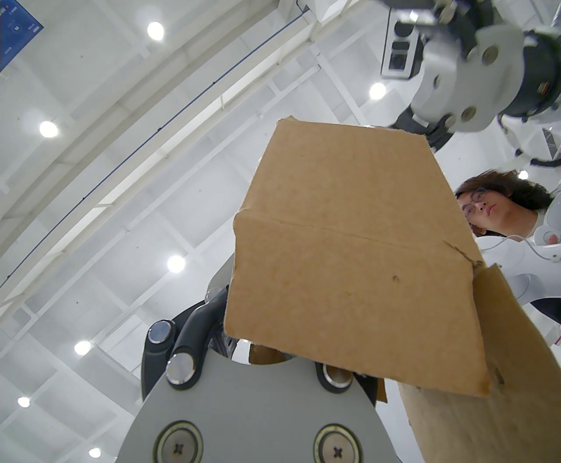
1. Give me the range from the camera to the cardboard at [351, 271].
About 65 mm.
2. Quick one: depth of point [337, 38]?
About 2866 mm.
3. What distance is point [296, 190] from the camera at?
About 79 mm.
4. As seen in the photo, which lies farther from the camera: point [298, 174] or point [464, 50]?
Point [464, 50].
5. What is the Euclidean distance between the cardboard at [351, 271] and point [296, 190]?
About 35 mm.
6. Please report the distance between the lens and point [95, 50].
About 2445 mm.
